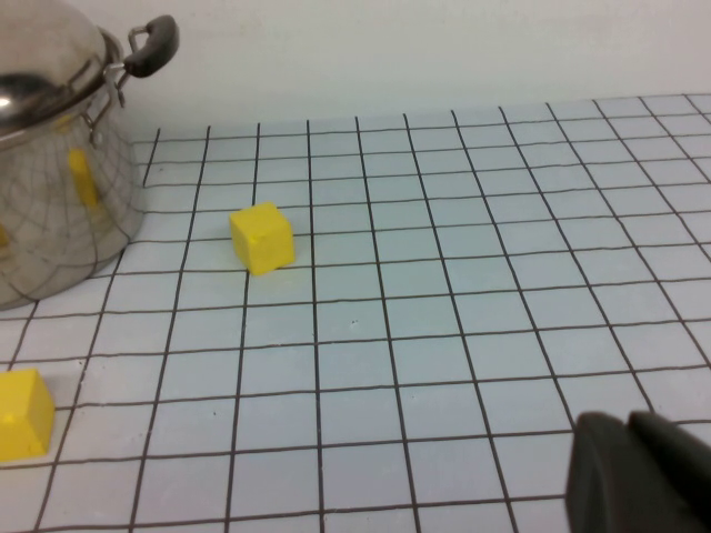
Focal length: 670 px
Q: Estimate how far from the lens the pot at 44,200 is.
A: In camera coordinates, the pot at 44,200 has a depth of 41.0 centimetres.
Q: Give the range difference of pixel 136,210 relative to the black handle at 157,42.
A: The range offset of pixel 136,210 beyond the black handle at 157,42 is 8.4 centimetres.
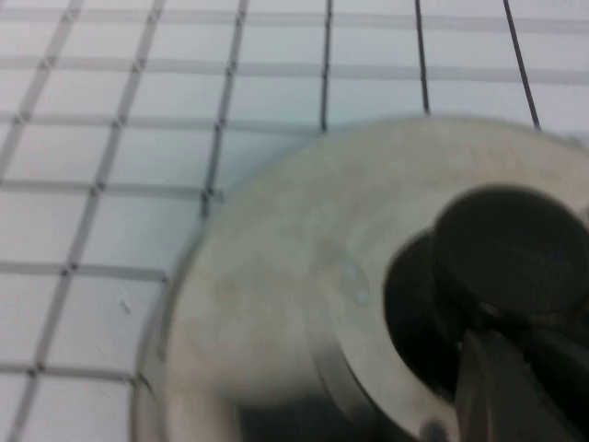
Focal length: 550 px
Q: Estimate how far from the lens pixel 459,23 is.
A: In camera coordinates, pixel 459,23 has a depth of 35.4 centimetres.
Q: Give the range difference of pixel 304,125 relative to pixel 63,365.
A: The range offset of pixel 304,125 beyond pixel 63,365 is 8.0 centimetres.
